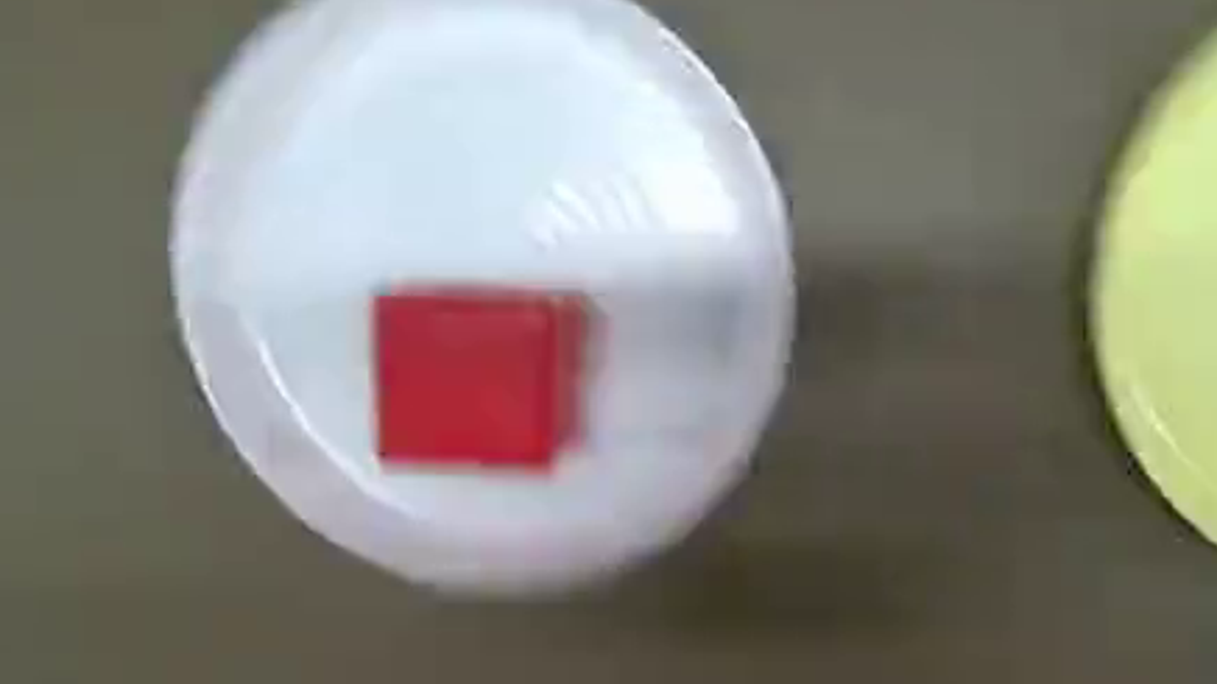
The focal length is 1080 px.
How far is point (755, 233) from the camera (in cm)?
31.6
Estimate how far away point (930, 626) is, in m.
0.355
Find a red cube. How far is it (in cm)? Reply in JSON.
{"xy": [478, 364], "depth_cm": 29.0}
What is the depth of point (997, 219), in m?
0.326
